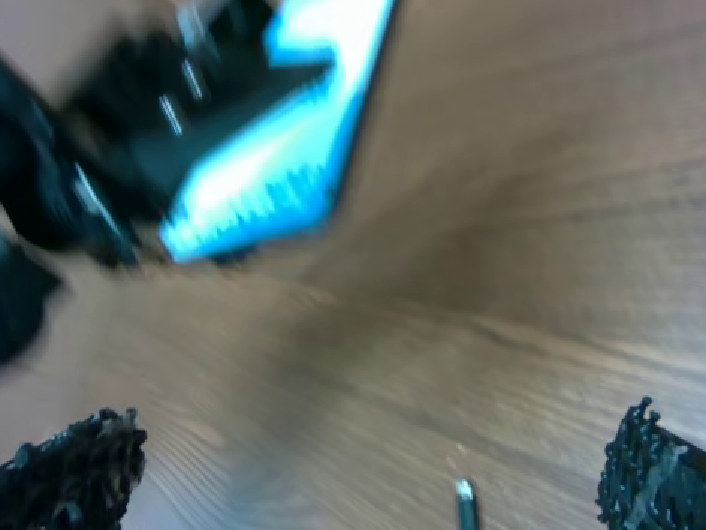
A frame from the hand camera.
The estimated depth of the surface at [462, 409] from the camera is 12 in.
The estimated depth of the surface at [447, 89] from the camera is 17 in.
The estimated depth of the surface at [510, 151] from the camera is 14 in.
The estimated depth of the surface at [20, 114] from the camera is 9 in.
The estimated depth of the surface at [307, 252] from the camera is 20 in.
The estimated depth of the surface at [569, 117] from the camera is 13 in.
